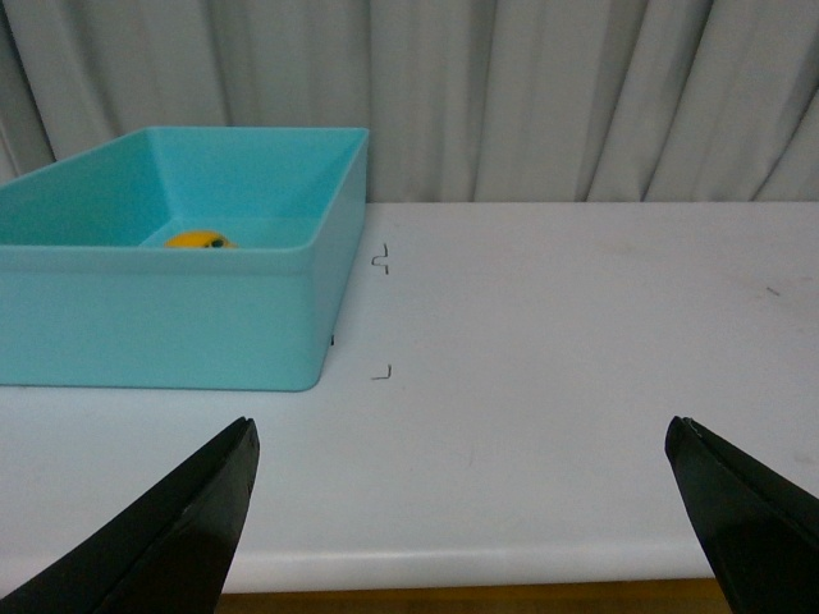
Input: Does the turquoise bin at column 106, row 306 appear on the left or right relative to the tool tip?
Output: Left
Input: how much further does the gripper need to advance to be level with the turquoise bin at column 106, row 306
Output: About 19.2 cm
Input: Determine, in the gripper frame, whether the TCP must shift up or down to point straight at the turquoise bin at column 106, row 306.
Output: Down
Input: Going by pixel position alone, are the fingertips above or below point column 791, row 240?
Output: Below
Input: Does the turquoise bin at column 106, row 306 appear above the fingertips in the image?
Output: Yes
